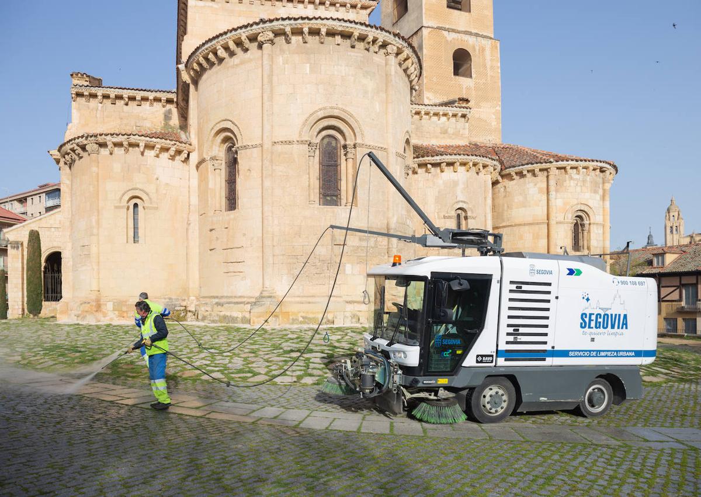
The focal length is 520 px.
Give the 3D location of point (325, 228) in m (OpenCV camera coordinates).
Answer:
(-0.85, -0.70, 17.69)

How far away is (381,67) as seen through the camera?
61.1 feet

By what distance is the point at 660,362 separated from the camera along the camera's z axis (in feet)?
45.1

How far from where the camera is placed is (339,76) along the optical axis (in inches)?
703

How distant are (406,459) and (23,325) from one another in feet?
71.6

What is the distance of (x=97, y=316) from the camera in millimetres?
19750

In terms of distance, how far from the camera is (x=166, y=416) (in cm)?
762

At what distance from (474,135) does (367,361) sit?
27.2m

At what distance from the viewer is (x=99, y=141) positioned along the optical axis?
2011cm

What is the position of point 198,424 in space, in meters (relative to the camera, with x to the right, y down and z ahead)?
(-2.13, 2.46, 7.23)

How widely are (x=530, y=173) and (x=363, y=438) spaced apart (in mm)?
22265

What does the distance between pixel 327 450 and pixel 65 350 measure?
33.5ft

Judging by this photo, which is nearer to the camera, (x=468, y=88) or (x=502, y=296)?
(x=502, y=296)

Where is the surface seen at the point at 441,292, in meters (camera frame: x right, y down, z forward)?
(1.26, 0.60, 7.10)

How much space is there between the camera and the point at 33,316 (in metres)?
26.7

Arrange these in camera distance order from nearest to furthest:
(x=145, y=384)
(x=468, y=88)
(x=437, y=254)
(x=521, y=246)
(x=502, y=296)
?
(x=502, y=296) < (x=145, y=384) < (x=437, y=254) < (x=521, y=246) < (x=468, y=88)

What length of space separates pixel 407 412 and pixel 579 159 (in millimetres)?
21721

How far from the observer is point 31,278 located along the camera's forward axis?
87.1 feet

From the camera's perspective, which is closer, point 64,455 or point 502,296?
point 64,455

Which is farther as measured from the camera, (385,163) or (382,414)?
(385,163)

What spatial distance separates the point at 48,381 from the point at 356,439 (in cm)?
698

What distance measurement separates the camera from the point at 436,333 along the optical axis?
286 inches

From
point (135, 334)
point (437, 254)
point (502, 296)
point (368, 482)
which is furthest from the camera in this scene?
point (437, 254)
